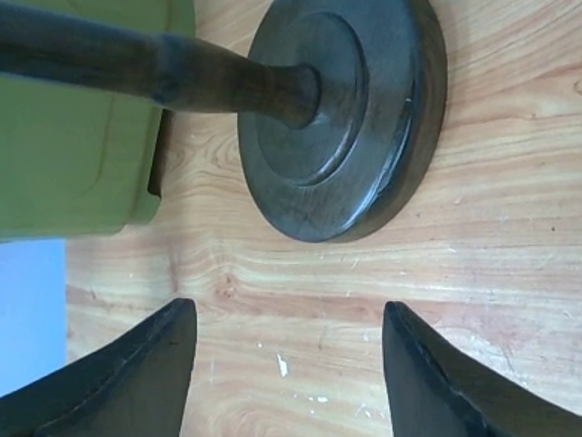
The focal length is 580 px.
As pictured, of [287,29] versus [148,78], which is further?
[287,29]

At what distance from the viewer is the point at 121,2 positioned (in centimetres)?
43.4

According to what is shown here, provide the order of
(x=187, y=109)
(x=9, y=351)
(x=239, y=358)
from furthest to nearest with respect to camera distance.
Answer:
1. (x=9, y=351)
2. (x=239, y=358)
3. (x=187, y=109)

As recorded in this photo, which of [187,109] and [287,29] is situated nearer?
[187,109]

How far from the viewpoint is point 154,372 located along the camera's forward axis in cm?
11.3

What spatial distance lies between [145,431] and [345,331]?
22.6 cm

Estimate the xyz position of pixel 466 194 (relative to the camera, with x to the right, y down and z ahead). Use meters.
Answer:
(0.080, -0.011, 0.262)

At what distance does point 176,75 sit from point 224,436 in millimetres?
279

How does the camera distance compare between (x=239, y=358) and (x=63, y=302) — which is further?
(x=63, y=302)

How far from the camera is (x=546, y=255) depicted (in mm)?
229

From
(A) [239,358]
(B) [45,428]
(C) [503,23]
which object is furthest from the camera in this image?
(A) [239,358]

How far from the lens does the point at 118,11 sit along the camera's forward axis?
432 millimetres

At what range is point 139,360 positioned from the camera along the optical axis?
104 millimetres

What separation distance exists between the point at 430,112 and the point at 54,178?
304 mm

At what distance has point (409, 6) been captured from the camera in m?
0.269

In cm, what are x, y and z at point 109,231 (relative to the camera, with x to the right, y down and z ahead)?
(-15.9, 1.2, 51.6)

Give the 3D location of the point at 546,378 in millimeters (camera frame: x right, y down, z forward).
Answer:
(103, 64, 227)

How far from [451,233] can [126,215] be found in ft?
1.067

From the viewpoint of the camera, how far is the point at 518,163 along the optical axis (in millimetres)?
241

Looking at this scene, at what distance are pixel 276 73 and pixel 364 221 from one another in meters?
0.087

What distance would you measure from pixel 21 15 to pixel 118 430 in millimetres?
191

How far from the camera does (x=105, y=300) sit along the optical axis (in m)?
0.635

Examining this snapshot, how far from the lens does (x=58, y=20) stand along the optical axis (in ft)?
0.777
